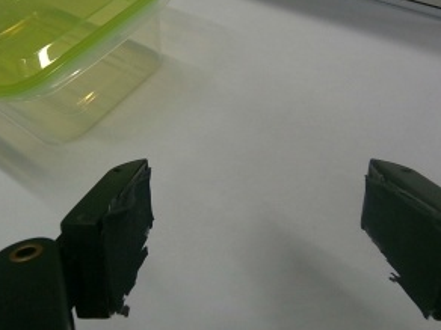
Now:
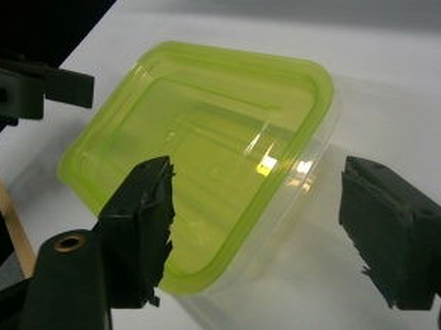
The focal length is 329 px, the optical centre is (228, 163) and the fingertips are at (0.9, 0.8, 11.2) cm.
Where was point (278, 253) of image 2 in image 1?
[102, 122]
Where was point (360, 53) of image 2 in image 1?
[206, 2]
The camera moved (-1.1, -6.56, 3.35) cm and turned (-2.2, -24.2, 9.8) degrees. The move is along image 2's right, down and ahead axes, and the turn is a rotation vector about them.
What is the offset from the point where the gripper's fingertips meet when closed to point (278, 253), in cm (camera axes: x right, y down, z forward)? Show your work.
Match in image 1: (102, 122)
Lens distortion: small
Without the rotation = (102, 122) rotated by (2.2, 24.2, -9.8) degrees = (240, 121)
Disparity in y = 121 − 253 = -132 px
Pixels from centre = 121 − 163 = -42 px
Depth = (focal length × move down − pixels from centre × move ahead) / disparity = (329 × (-6.56) − (-42) × 3.35) / (-132) = (-2158.24 − (-140.7)) / (-132) = -2017.54 / (-132) = 15.3 cm
Right of the camera = (x − centre x) × depth / focal length = (278 − 228) × 15.3 / 329 = 2.3 cm
Down from the camera = (y − centre y) × depth / focal length = (253 − 163) × 15.3 / 329 = 4.2 cm
From the fingertips = (right, down, depth) − fingertips = (2.3, 4.2, 15.3) − (0.9, 0.8, 11.2) = (1.4, 3.4, 4.1) cm
Would closing now pinch that exact spot? no
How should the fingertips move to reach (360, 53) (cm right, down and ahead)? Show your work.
Match in image 1: (206, 2)
Lens distortion: small
Without the rotation = (206, 2) rotated by (2.2, 24.2, -9.8) degrees = (319, -28)
Disparity in y = -28 − 53 = -81 px
Pixels from centre = -28 − 163 = -191 px
Depth = (focal length × move down − pixels from centre × move ahead) / disparity = (329 × (-6.56) − (-191) × 3.35) / (-81) = (-2158.24 − (-639.85)) / (-81) = -1518.39 / (-81) = 18.7 cm
Right of the camera = (x − centre x) × depth / focal length = (360 − 228) × 18.7 / 329 = 7.5 cm
Down from the camera = (y − centre y) × depth / focal length = (53 − 163) × 18.7 / 329 = -6.3 cm
From the fingertips = (right, down, depth) − fingertips = (7.5, -6.3, 18.7) − (0.9, 0.8, 11.2) = (6.6, -7.1, 7.5) cm
Would closing now pinch that exact spot? no
